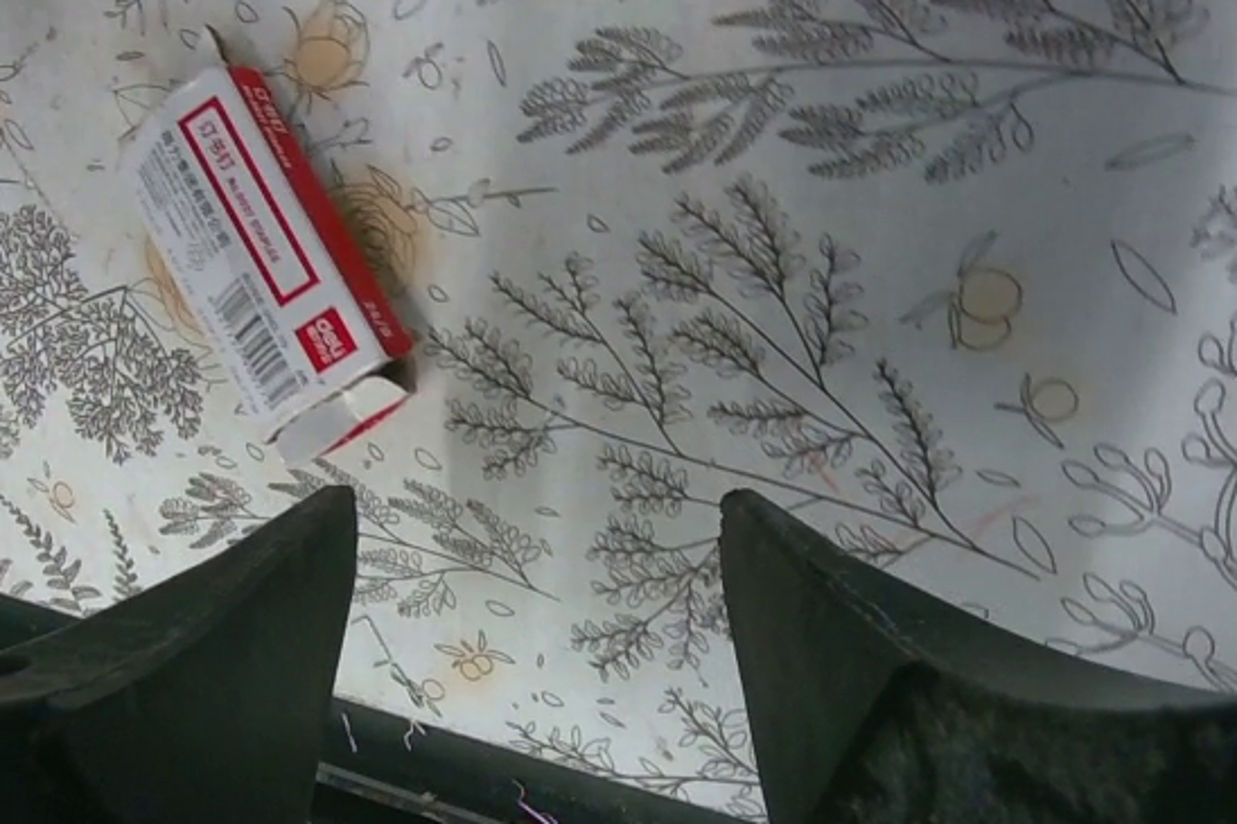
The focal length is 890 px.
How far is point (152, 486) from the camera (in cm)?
22.9
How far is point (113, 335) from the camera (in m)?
0.221
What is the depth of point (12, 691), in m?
0.066
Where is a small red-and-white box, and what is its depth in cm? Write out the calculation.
Location: (278, 285)
Endpoints: (170, 95), (361, 431)
Span in pixels = √((361 - 170)² + (431 - 95)²) = 386 px
True span ≈ 7.7 cm
Depth = focal length × true span / span in pixels = 890 × 7.7 / 386 = 17.8 cm
